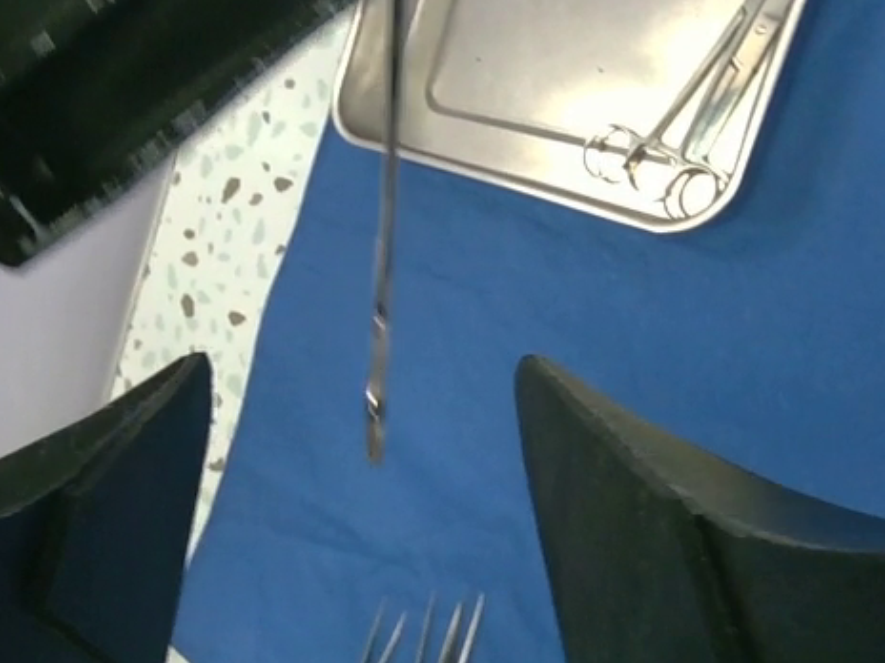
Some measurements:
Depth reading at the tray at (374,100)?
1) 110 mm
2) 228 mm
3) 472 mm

3) 472 mm

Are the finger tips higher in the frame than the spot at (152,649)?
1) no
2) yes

2) yes

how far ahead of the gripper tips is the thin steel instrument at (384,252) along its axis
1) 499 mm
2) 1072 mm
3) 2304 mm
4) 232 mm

4) 232 mm

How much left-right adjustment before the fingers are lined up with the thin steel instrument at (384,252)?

Right 10 mm.

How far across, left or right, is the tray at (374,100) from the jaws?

Right 4 mm.

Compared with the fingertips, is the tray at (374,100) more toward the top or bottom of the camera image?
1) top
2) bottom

1) top

